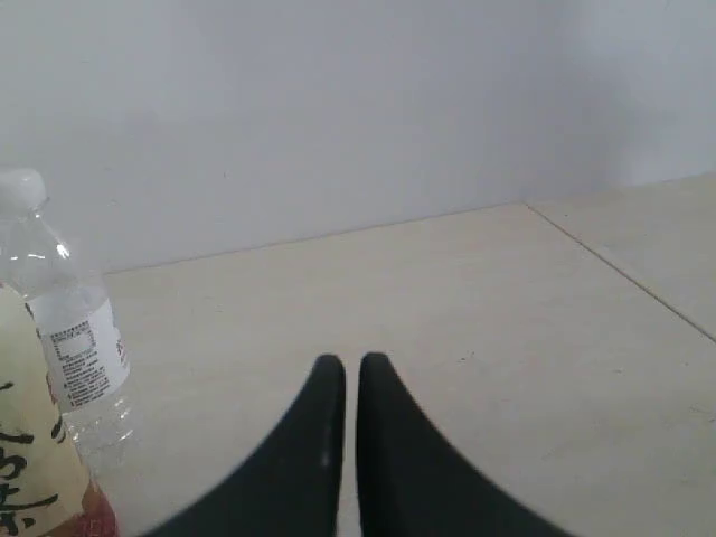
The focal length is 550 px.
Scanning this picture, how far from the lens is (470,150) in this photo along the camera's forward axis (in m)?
0.673

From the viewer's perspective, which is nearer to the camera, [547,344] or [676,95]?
[547,344]

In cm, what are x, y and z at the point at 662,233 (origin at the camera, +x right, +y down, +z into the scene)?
(33.3, -1.2, 60.5)

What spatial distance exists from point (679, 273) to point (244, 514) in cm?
56.3

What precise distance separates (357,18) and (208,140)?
0.674 ft

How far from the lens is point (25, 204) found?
0.317m

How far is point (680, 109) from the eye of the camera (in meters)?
0.700

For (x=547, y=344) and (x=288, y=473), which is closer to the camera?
(x=288, y=473)

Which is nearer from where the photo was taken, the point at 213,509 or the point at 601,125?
the point at 213,509

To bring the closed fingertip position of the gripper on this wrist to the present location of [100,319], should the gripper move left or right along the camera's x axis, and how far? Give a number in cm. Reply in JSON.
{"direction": "left", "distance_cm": 15.6}

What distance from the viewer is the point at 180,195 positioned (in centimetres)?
63.1

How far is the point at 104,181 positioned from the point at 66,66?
0.402ft

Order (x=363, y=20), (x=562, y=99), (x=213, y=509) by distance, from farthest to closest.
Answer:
(x=562, y=99) > (x=363, y=20) > (x=213, y=509)

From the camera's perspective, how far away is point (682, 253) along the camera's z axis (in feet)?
1.838

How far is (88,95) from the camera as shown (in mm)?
569

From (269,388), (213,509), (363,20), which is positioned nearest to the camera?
(213,509)

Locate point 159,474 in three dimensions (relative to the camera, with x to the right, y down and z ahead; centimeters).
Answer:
(-12.9, 15.1, 36.5)

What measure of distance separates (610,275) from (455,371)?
21.0cm

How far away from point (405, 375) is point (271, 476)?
37.1 centimetres

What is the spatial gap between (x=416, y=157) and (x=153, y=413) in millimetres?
405

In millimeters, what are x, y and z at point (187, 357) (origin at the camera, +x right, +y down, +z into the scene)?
(-148, 99, 483)

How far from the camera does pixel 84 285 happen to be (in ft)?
1.108

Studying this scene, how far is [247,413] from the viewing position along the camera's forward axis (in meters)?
0.410

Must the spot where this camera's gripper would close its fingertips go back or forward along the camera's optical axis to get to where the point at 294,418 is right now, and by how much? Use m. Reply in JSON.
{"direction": "back", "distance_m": 0.032}

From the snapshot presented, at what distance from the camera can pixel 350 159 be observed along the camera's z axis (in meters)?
0.648

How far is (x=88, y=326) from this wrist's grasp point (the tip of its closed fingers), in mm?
266

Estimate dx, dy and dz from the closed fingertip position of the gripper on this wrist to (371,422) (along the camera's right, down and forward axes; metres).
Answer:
(0.003, -0.003, -0.030)
